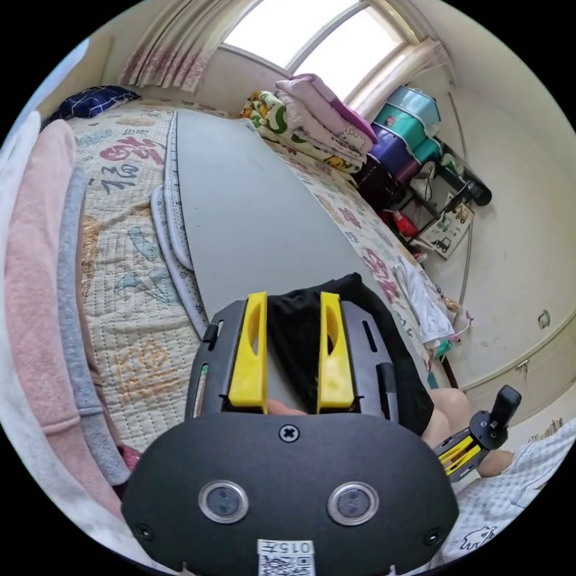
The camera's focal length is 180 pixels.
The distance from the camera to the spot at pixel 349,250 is 50 cm.
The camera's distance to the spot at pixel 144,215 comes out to 24 cm.
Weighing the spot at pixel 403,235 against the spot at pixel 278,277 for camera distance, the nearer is the spot at pixel 278,277.
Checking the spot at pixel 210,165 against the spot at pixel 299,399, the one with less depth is the spot at pixel 299,399.
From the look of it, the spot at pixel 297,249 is 36 cm from the camera.
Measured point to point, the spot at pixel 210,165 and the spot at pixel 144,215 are 24 cm apart.
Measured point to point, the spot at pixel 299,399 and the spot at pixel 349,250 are 42 cm apart.
